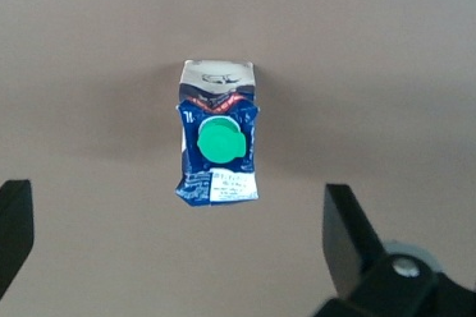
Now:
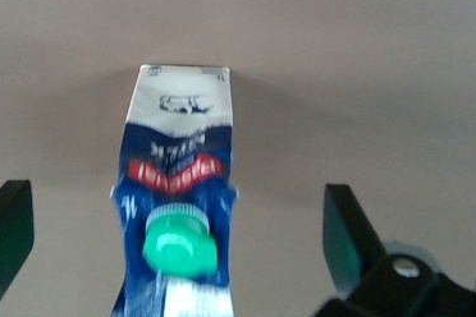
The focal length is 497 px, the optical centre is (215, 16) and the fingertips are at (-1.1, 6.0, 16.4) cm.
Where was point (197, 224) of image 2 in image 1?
[232, 126]
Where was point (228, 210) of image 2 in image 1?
[251, 120]
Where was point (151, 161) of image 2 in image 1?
[200, 100]
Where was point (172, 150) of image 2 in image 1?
[213, 99]
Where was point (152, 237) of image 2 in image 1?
[203, 134]
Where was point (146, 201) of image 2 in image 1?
[199, 114]
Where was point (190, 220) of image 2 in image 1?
[228, 123]
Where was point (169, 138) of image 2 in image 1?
[210, 94]
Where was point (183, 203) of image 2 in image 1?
[223, 116]
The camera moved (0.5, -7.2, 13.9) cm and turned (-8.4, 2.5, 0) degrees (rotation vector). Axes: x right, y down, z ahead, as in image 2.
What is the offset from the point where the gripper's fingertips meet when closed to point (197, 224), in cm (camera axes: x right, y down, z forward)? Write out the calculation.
In image 1: (232, 126)
Lens distortion: small
Corrected for the turn = (232, 126) rotated by (8.4, -2.5, 0) degrees = (210, 51)
Shift in y = 51 - 224 = -173 px
Pixels from centre = 51 - 16 = 35 px
Depth = (focal length · move down - pixels from centre · move ahead) / shift = (497 · (-7.2) - 35 · 13.9) / (-173) = (-3578.4 - 486.5) / (-173) = -4064.9 / (-173) = 23.5 cm
Right of the camera = (x - centre x) · depth / focal length = (197 - 215) · 23.5 / 497 = -0.9 cm
Down from the camera = (y - centre y) · depth / focal length = (224 - 16) · 23.5 / 497 = 9.8 cm
From the fingertips = (right, down, depth) - fingertips = (-0.9, 9.8, 23.5) - (-1.1, 6.0, 16.4) = (0.2, 3.8, 7.1) cm
Between the fingers? no
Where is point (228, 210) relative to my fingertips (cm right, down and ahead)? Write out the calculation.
In image 1: (251, 120)
Lens distortion: small
Corrected for the turn = (251, 120) rotated by (8.4, -2.5, 0) degrees = (229, 46)
Shift in y = 46 - 210 = -164 px
Pixels from centre = 46 - 16 = 30 px
Depth = (focal length · move down - pixels from centre · move ahead) / shift = (497 · (-7.2) - 30 · 13.9) / (-164) = (-3578.4 - 417) / (-164) = -3995.4 / (-164) = 24.4 cm
Right of the camera = (x - centre x) · depth / focal length = (228 - 215) · 24.4 / 497 = 0.6 cm
Down from the camera = (y - centre y) · depth / focal length = (210 - 16) · 24.4 / 497 = 9.5 cm
From the fingertips = (right, down, depth) - fingertips = (0.6, 9.5, 24.4) - (-1.1, 6.0, 16.4) = (1.7, 3.5, 8.0) cm
Between the fingers? no
